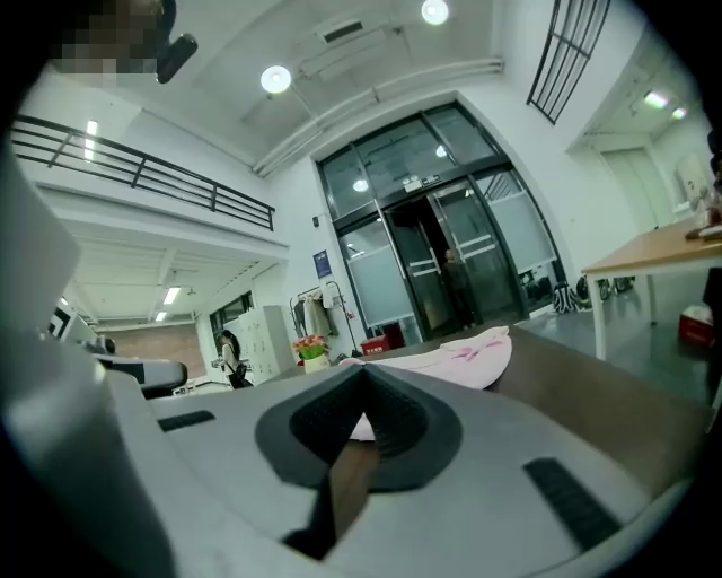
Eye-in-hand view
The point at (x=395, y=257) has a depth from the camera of 273 cm.
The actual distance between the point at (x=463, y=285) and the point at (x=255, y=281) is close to 422 cm.
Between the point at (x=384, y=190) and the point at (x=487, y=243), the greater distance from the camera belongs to the point at (x=384, y=190).
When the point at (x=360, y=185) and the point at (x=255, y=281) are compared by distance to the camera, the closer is the point at (x=360, y=185).
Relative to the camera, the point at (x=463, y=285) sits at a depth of 237 cm.
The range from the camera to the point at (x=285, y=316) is 321 cm.
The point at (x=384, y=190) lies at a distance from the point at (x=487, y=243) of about 201 cm.
